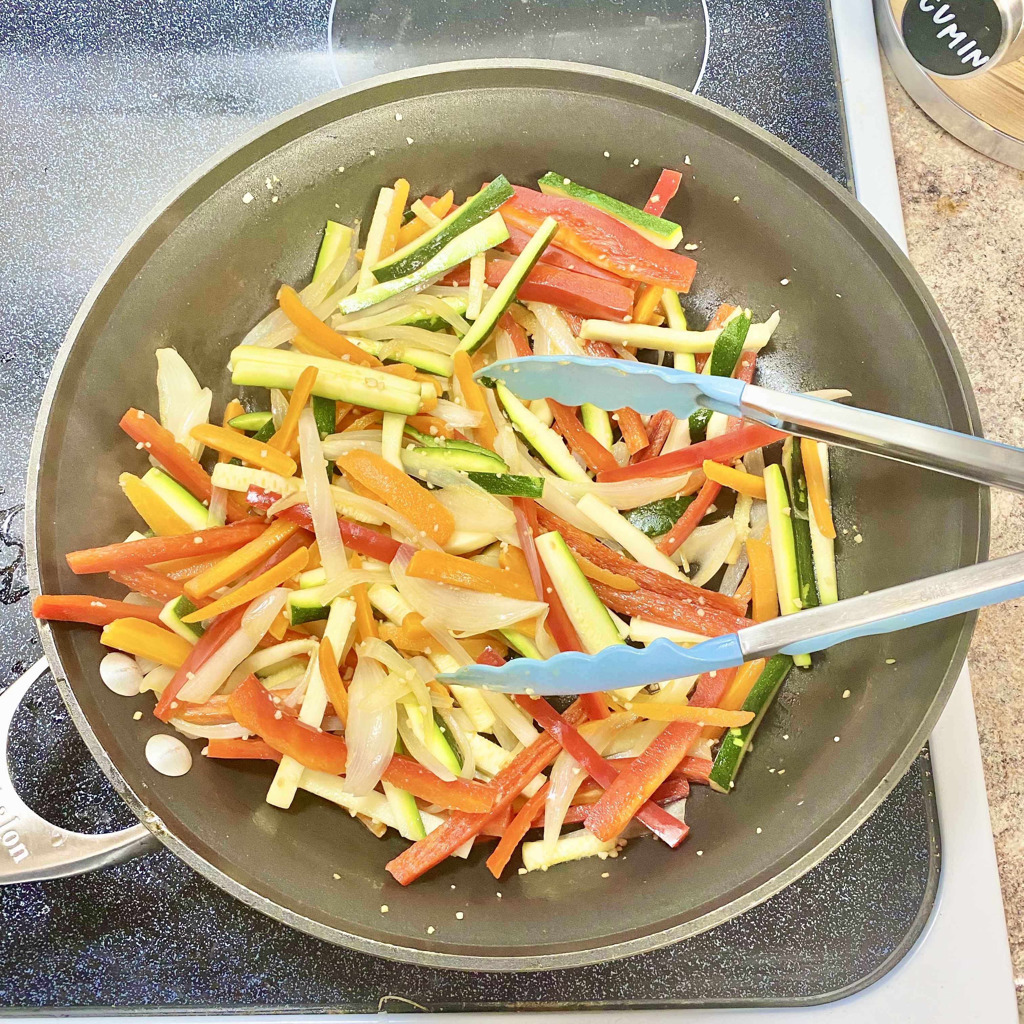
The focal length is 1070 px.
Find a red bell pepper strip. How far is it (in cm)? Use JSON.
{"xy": [336, 752], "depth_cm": 34.0}
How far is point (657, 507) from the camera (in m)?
0.373
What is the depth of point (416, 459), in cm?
35.7
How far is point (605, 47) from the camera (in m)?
0.433
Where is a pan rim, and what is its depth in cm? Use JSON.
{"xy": [563, 954], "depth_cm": 31.5}
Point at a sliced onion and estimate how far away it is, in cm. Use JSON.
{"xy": [319, 499], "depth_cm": 35.0}
